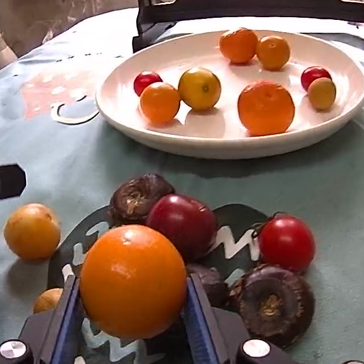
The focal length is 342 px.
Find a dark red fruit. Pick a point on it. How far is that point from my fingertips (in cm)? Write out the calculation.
Where the fingertips would meet: pixel (138, 292), depth ≈ 12.9 cm
Dark red fruit: pixel (182, 223), depth ≈ 17.5 cm
Ahead = object depth - fingertip depth = 17.5 - 12.9 = 4.6 cm
Right of the fingertips ≈ 2.3 cm
Down from the fingertips ≈ -2.4 cm
Straight-line distance = √(ahead² + right² + down²) = √(4.6² + 2.3² + (-2.4)²) = 5.7 cm
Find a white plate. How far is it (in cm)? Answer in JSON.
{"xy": [228, 145], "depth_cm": 20.5}
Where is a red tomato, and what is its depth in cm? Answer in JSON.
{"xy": [286, 242], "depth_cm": 15.7}
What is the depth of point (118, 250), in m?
0.11
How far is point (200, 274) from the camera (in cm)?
15.9
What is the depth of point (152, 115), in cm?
28.0
